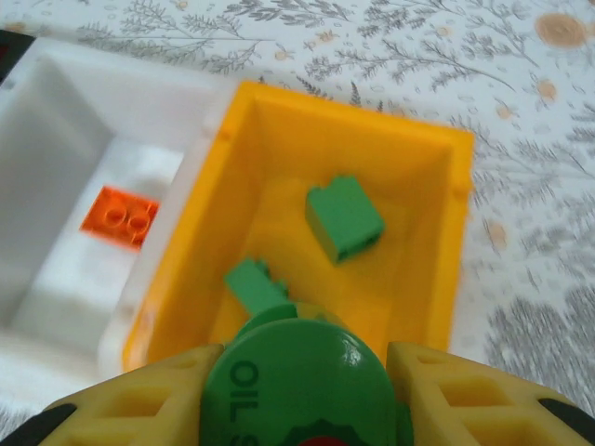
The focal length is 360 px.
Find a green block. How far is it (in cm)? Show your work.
Position in the image: (248, 281)
Endpoints: (241, 301), (269, 278)
Apparent size = sqrt((269 - 241)^2 + (301 - 278)^2) = 36 px
Actual size ≈ 1.9 cm
Depth = focal length * actual size / apparent size = 360 * 1.9 / 36 = 19.0 cm
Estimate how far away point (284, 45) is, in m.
0.297
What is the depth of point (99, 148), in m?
0.259
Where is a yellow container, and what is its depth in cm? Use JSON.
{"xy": [284, 141], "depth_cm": 20.9}
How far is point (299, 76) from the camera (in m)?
0.286
